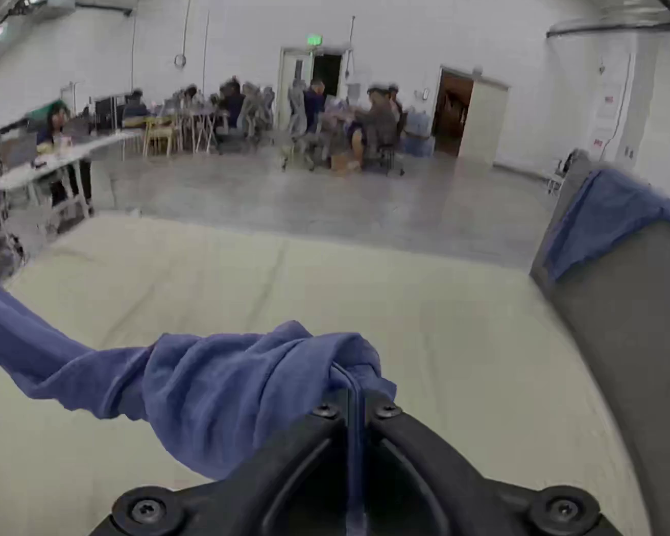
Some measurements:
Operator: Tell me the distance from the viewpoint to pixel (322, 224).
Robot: 234.4 centimeters
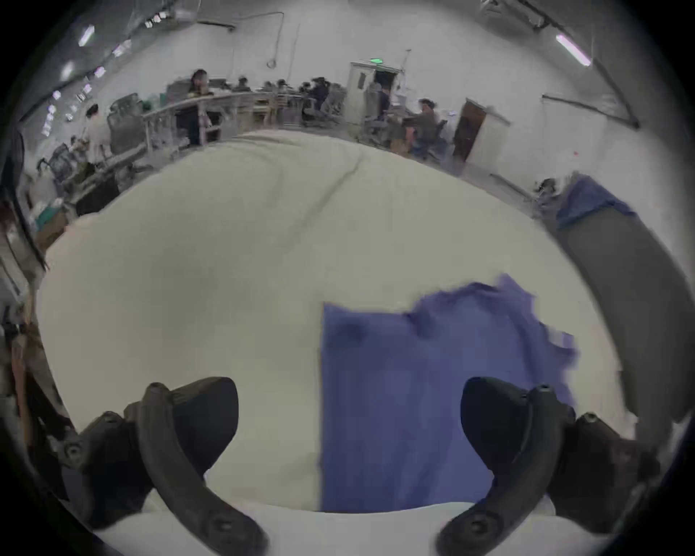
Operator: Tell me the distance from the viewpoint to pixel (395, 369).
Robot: 22.5 centimeters
